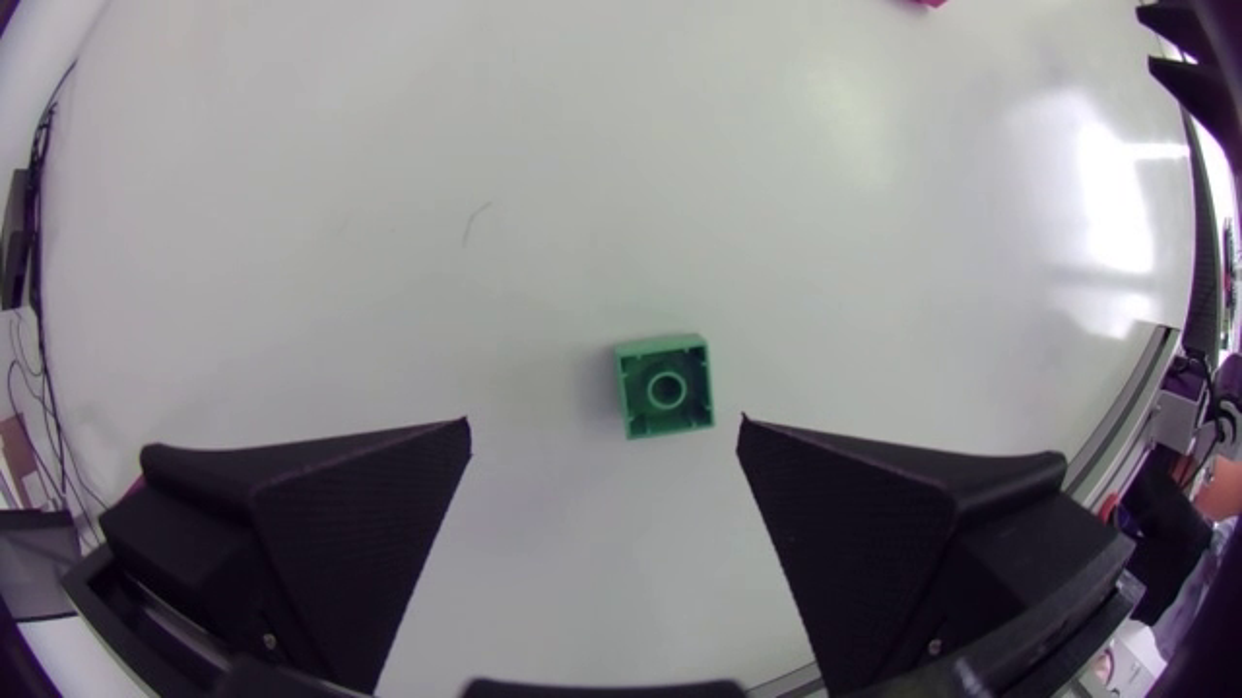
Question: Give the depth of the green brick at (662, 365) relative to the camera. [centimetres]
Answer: Estimated at 15.6 centimetres.

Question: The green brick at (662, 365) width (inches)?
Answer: My estimate is 1.3 inches.

